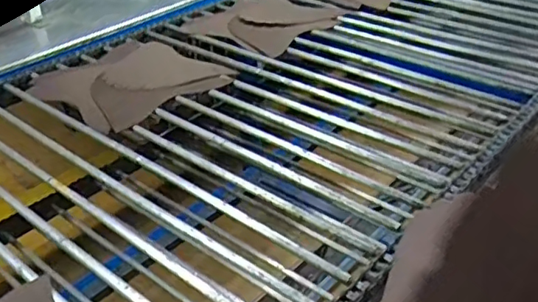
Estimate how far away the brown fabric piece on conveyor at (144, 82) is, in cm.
109.3
